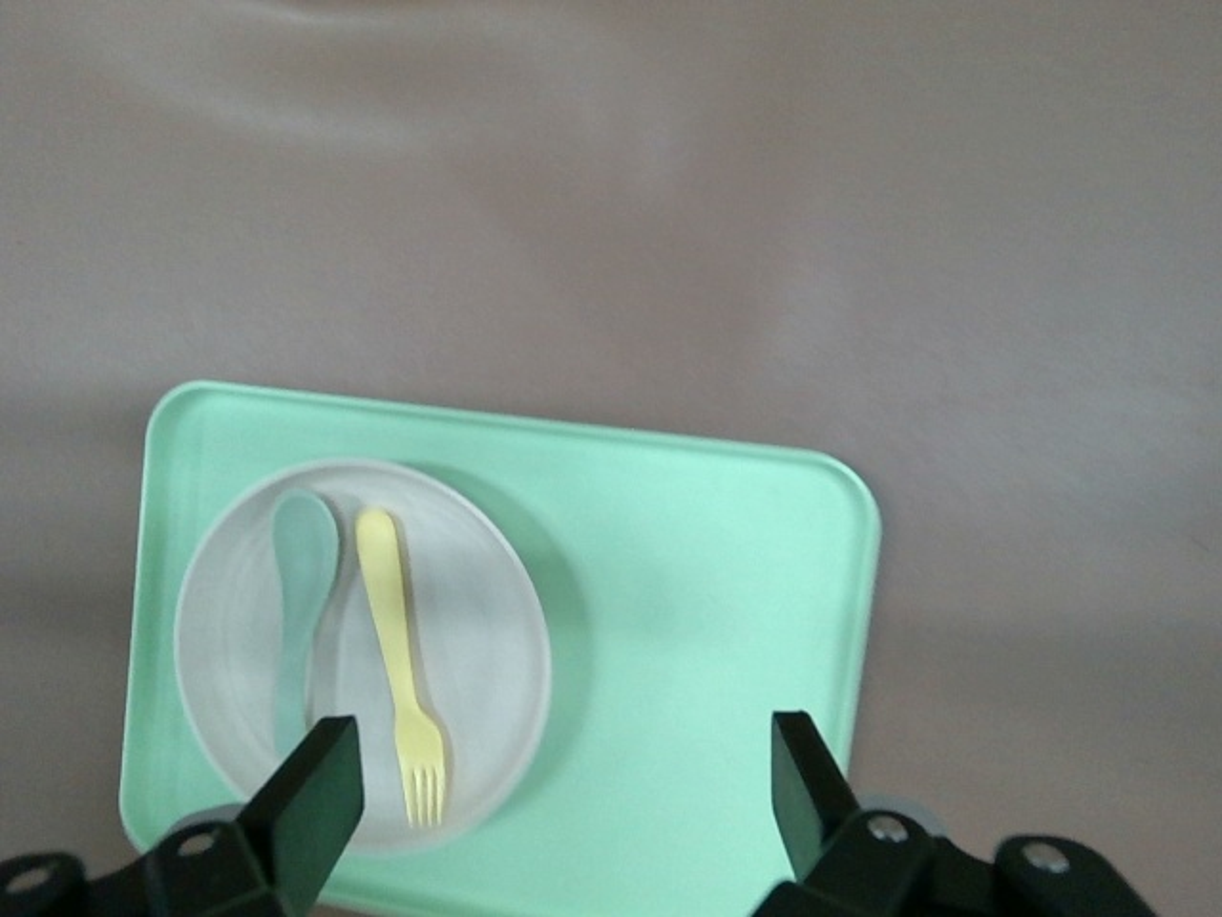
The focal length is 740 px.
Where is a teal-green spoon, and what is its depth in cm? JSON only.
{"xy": [302, 520], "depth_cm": 38.1}
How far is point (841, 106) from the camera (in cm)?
34.4
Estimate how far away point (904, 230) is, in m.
0.34
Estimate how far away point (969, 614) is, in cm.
34.8
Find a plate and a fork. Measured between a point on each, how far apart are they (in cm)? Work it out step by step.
Plate: at (482, 631), depth ~ 37.7 cm
Fork: at (379, 545), depth ~ 37.8 cm
Gap across the image ~ 6.9 cm
Depth gap = 37.8 - 37.7 = 0.1 cm
Total distance = sqrt(gap across the image**2 + depth gap**2) = sqrt(6.9**2 + 0.1**2) = 6.9 cm
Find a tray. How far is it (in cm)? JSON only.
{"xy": [701, 568], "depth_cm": 36.2}
